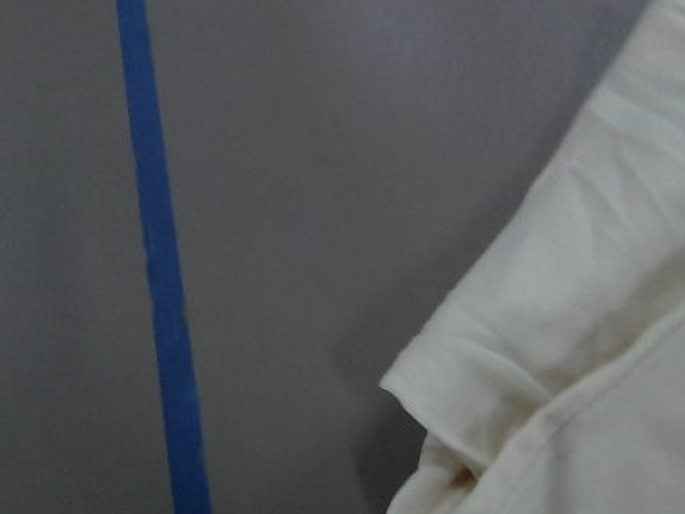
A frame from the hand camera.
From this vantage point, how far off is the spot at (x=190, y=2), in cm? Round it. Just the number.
24
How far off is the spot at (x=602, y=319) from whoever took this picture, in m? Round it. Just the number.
0.19
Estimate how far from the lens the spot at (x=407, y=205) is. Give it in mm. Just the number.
209
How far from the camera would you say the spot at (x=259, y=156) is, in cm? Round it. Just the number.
22
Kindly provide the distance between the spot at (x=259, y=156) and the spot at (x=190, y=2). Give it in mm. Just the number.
64
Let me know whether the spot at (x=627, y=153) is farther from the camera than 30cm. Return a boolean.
False
